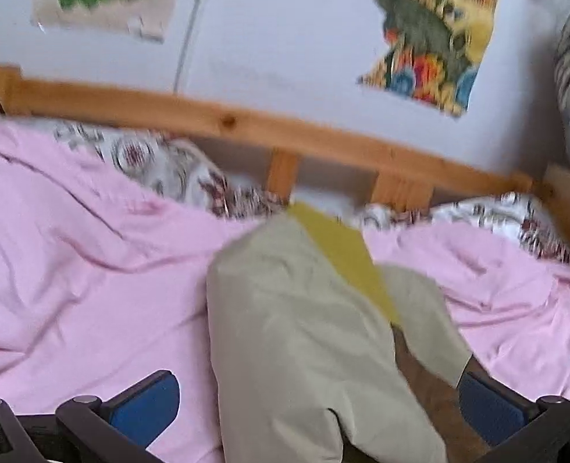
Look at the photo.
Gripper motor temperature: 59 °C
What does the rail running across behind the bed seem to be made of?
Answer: Wood
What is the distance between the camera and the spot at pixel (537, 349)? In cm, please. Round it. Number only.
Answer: 50
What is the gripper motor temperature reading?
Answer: 59 °C
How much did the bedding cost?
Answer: Can't tell from the photo
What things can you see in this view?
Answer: A pink sheet, a piece of grey, mustard and brown clothing or cloth, a wooden rail, some patterned fabric, pictures on a pale wall, and two blue-padded gripper fingers.
